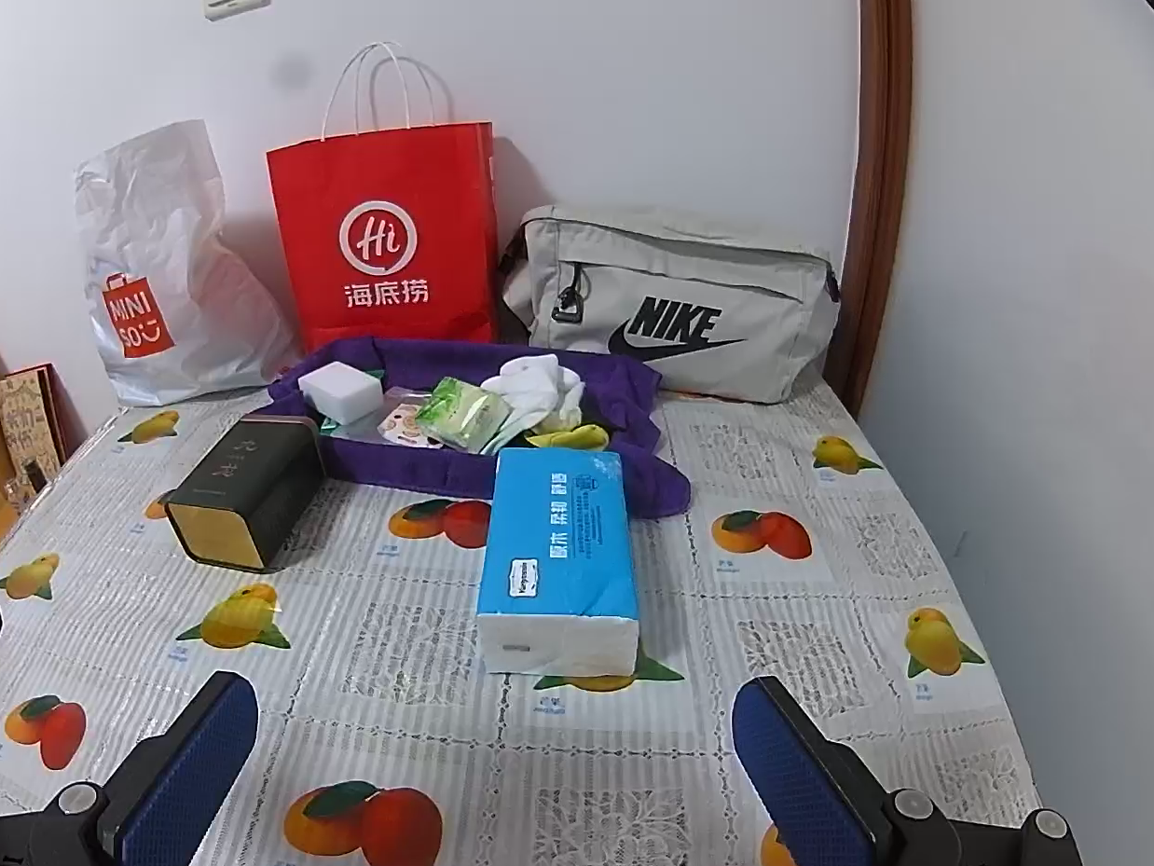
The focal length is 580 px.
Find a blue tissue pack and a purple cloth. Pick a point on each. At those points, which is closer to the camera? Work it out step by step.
Blue tissue pack: at (558, 606), depth ≈ 29.8 cm
Purple cloth: at (615, 383), depth ≈ 53.6 cm
Compare the depths: 29.8 < 53.6
Closer to the camera: blue tissue pack
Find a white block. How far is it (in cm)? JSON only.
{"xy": [336, 387], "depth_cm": 52.5}
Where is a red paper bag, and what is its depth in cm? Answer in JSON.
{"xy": [388, 214], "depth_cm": 53.4}
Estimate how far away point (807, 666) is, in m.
0.316
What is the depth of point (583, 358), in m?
0.575
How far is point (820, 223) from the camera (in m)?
0.608
